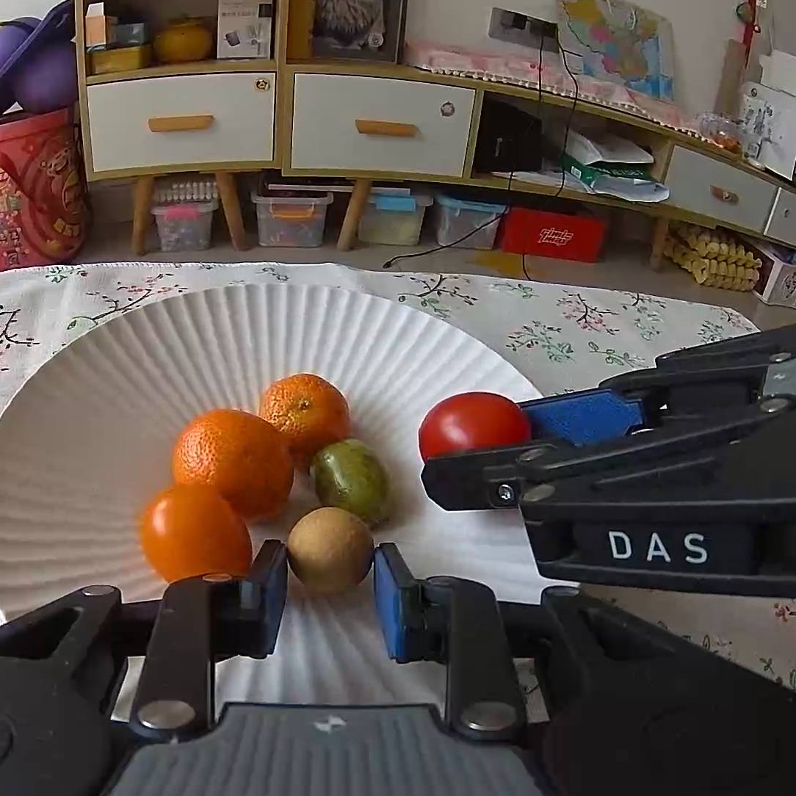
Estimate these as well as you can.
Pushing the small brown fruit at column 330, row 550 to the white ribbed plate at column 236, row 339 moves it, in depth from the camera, farther
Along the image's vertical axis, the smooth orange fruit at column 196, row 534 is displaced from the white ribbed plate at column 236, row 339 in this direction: down.
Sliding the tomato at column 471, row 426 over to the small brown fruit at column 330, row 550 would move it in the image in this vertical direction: down.
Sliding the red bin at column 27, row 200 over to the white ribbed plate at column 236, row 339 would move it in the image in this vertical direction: down.
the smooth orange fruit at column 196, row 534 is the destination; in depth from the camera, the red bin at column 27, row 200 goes closer
